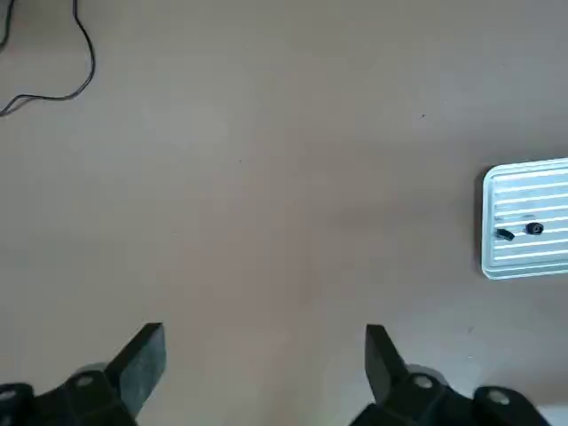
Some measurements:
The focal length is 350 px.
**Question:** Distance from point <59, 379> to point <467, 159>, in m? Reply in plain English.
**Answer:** Just about 0.85 meters.

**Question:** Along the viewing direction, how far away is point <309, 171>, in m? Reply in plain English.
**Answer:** Its depth is about 0.57 meters.

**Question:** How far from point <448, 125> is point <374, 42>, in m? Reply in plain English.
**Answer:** 0.18 meters or so.

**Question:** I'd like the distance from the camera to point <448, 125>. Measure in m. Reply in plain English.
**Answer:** Looks like 0.55 meters.

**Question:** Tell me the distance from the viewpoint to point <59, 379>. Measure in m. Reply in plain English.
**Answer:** 0.66 meters.

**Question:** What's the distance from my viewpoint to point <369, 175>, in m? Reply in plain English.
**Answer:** It's 0.57 meters away.

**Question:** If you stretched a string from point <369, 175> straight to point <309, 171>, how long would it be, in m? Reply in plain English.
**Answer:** Somewhere around 0.10 meters.

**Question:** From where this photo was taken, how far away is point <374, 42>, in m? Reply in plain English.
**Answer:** Depth: 0.52 meters.

